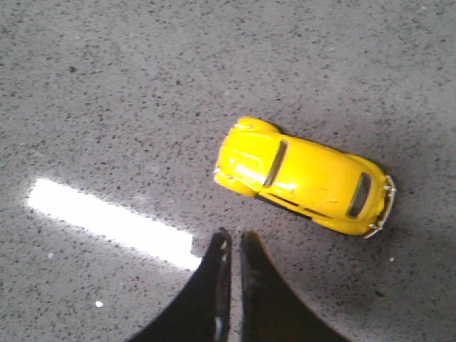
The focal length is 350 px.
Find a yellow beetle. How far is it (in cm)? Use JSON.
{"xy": [338, 189], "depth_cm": 19.0}
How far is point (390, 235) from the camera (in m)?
0.221
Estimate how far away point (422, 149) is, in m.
0.226
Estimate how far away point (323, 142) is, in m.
0.233
